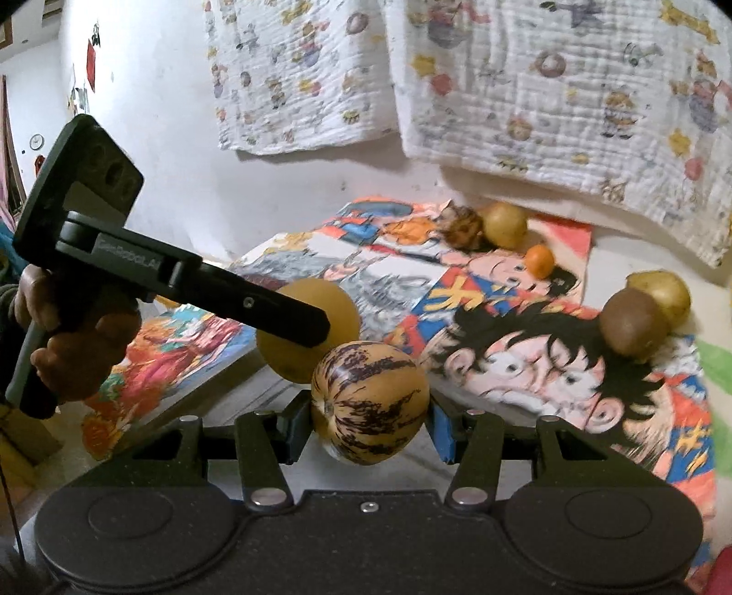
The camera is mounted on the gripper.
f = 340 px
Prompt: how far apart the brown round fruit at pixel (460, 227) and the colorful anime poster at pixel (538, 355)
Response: approximately 0.189 m

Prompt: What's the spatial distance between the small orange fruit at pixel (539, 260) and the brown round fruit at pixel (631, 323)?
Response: approximately 0.129 m

